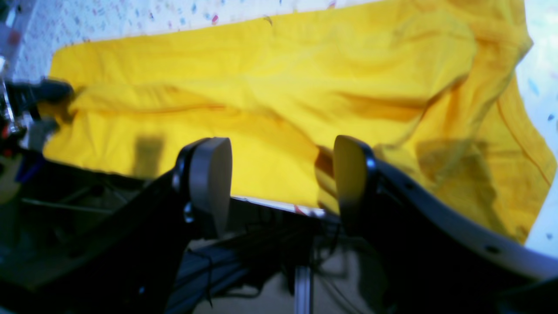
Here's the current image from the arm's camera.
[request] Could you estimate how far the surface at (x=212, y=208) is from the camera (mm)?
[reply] The camera is 86 mm from the surface at (x=212, y=208).
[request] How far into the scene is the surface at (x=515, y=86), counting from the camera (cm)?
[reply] It's roughly 18.7 cm from the lens.
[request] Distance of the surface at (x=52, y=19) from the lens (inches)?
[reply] It's roughly 18.7 in from the lens.
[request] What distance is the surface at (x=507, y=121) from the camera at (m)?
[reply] 0.183 m from the camera.
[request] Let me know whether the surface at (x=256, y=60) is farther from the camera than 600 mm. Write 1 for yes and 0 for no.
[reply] 0
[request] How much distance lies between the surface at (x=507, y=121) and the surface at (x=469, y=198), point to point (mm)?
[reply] Straight line: 66 mm.
